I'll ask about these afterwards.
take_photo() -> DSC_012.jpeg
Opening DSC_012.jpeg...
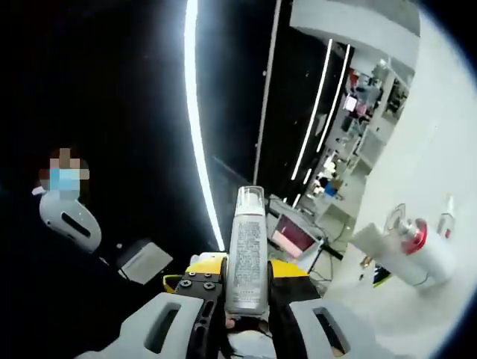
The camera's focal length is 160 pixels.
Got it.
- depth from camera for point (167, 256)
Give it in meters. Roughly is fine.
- 2.6 m.
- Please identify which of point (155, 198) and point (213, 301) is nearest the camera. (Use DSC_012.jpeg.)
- Point (213, 301).
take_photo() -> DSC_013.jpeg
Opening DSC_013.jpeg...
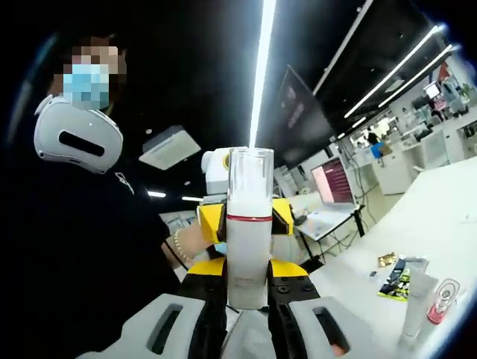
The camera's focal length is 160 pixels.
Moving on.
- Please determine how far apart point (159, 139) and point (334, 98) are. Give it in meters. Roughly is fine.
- 4.4 m.
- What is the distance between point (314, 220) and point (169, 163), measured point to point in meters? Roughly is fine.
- 3.0 m.
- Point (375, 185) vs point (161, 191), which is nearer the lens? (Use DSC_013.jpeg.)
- Point (375, 185).
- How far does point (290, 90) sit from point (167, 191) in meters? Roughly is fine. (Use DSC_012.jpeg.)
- 3.5 m.
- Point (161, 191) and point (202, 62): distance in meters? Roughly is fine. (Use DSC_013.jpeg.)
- 4.1 m.
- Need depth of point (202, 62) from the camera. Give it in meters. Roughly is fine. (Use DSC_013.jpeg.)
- 1.6 m.
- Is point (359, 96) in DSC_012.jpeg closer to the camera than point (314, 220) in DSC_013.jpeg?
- No.
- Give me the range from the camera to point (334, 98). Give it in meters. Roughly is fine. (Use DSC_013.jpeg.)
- 3.5 m.
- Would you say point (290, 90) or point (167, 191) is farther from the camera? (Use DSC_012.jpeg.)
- Point (290, 90).
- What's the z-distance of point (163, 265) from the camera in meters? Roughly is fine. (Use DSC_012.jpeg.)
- 2.6 m.
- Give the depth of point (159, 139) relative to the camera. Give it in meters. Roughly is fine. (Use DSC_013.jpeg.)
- 2.2 m.
